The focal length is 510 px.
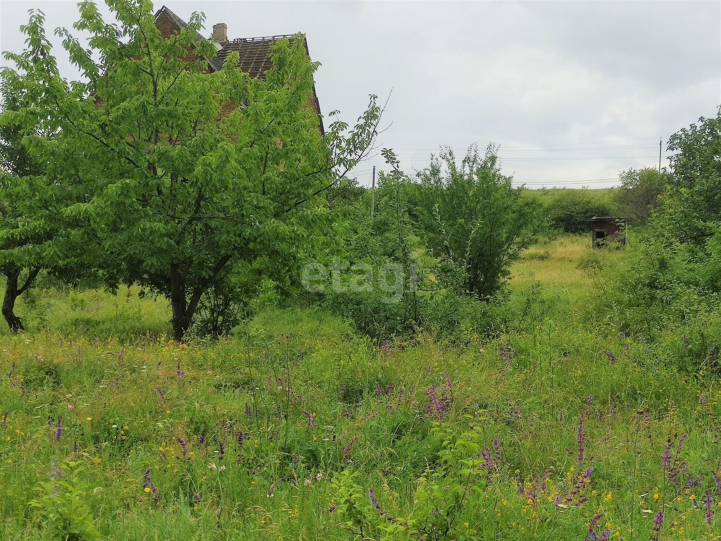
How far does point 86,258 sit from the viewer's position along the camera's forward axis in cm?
839

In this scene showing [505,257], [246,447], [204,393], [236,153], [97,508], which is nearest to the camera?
[97,508]

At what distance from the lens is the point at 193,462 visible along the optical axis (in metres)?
3.40

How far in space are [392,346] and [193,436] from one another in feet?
12.6

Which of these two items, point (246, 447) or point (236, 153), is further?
point (236, 153)

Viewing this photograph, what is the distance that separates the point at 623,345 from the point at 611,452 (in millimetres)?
3998

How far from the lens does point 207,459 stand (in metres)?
3.46

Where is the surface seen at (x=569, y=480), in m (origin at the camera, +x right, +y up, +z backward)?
(1.35, -1.36, -3.26)

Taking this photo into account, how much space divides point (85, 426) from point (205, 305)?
617 centimetres

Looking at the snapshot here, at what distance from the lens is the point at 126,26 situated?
803 cm

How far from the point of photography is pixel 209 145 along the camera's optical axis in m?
7.50

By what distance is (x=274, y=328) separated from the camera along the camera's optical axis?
865 cm

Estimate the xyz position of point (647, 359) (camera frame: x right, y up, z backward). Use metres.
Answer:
(3.52, -1.10, -6.20)

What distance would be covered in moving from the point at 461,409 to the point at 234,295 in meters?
6.37

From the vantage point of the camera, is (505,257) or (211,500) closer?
(211,500)

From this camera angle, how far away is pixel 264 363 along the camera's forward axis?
221 inches

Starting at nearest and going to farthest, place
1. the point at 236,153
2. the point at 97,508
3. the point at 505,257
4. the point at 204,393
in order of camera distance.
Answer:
the point at 97,508
the point at 204,393
the point at 236,153
the point at 505,257

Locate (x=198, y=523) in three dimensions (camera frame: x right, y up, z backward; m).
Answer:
(-0.88, -1.38, -2.76)

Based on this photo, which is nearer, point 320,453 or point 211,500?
point 211,500

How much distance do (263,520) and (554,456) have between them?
2.38m

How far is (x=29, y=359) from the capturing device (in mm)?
5641

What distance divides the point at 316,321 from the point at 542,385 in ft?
15.3

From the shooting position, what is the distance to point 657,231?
45.5ft
